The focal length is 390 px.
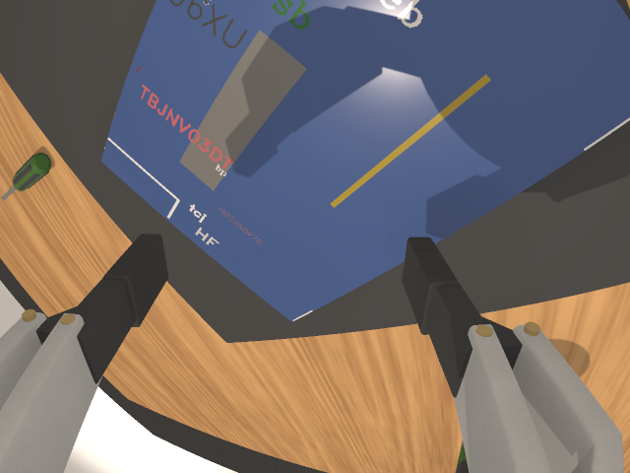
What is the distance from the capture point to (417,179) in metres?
0.156

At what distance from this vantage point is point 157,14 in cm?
14.4

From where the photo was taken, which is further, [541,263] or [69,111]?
[69,111]

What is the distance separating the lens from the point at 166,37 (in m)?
0.151

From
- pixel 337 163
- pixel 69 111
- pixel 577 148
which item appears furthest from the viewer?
pixel 69 111

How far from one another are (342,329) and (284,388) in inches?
5.58

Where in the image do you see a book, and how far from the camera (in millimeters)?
(361, 123), 149 millimeters

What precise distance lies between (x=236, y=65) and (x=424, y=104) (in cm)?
7.8

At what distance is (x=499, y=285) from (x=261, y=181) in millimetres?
132

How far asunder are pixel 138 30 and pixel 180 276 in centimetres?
19.0

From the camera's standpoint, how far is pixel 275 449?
21.42 inches

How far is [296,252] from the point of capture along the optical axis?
212mm

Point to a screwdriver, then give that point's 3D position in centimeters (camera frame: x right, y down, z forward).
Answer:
(30, 173), at (-23.1, -5.1, 25.8)

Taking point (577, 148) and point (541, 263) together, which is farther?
point (541, 263)

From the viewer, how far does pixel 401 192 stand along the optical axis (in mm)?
163

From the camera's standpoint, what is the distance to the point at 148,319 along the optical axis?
15.16 inches

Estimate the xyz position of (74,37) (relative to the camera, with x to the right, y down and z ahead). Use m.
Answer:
(-0.139, -0.116, 0.178)

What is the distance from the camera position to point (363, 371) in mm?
287

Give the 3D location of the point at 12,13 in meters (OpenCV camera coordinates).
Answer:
(-0.203, -0.152, 0.178)
